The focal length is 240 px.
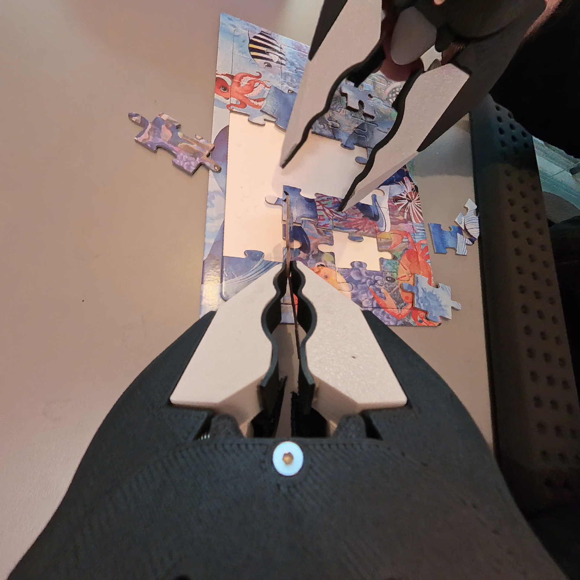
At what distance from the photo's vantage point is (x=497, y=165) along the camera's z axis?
291 millimetres

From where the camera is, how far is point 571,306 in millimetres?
274

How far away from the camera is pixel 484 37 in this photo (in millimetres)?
124

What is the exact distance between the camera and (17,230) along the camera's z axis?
0.145m

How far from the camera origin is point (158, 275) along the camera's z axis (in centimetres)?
16.4

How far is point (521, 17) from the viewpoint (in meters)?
0.118

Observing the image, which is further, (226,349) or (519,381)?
(519,381)

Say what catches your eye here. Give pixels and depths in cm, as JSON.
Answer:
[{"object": "puzzle tray", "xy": [216, 194], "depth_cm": 19.1}]

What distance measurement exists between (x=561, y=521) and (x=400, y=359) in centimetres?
25.2

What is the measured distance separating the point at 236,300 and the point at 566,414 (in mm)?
325

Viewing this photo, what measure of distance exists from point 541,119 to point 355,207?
239 millimetres

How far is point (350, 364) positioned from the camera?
7.4cm

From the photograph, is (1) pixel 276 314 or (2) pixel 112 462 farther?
(1) pixel 276 314

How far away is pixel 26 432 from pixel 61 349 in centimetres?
4.2

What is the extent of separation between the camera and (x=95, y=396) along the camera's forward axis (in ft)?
0.454

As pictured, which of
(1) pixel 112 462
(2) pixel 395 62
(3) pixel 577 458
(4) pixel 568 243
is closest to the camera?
(1) pixel 112 462

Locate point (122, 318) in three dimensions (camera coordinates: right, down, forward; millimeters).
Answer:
(-104, 18, 152)

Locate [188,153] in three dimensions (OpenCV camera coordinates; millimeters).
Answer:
(-79, -107, 191)
